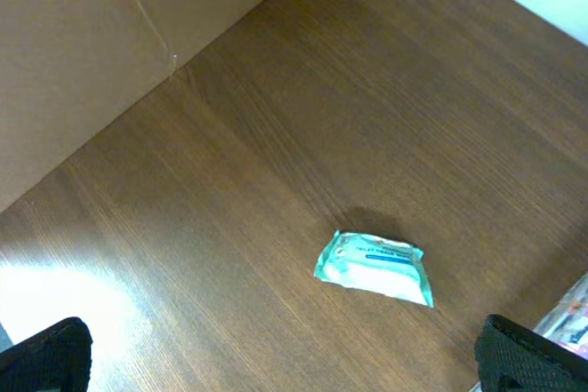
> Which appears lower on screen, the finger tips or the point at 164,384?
the point at 164,384
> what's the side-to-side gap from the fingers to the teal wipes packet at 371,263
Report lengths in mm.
78 to the right
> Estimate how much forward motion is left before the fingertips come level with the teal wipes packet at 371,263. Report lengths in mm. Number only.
254
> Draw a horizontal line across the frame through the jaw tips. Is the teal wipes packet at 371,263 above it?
yes
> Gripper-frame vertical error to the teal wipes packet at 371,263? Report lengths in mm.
153 down
